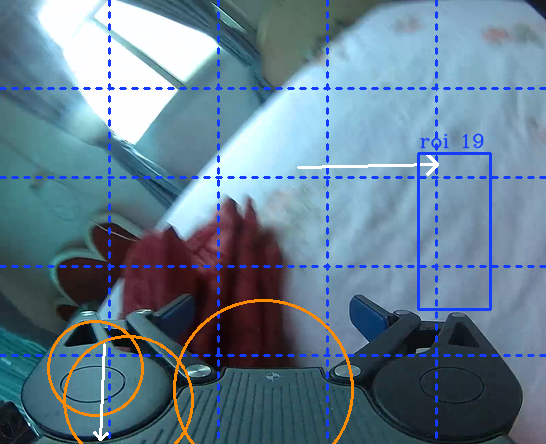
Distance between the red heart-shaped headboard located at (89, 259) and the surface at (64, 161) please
2.5 feet.
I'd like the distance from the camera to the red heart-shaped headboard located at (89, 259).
5.1 feet.
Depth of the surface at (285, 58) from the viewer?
4.0 feet.
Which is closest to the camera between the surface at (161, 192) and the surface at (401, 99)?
The surface at (401, 99).
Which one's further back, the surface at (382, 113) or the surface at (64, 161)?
The surface at (64, 161).
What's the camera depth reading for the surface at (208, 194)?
2.0 feet.
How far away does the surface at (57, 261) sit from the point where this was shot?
4.9 feet.
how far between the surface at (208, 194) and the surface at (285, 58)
3.7 feet.
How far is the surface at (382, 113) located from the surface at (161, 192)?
4.5 feet.
